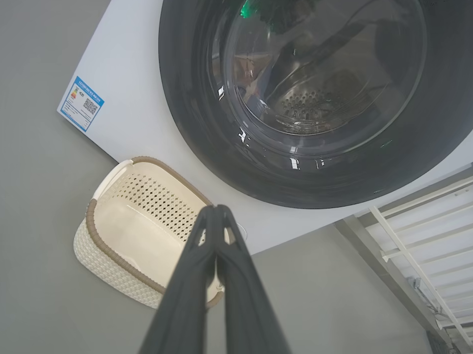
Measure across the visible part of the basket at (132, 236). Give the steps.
Physical span ≈ 21.9 cm
Edges: (108, 284), (168, 167)
Apparent span = √((168 − 108)² + (284 − 167)²) = 131 px
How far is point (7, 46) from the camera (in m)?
0.491
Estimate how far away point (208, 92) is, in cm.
39.0
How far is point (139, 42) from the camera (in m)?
0.373
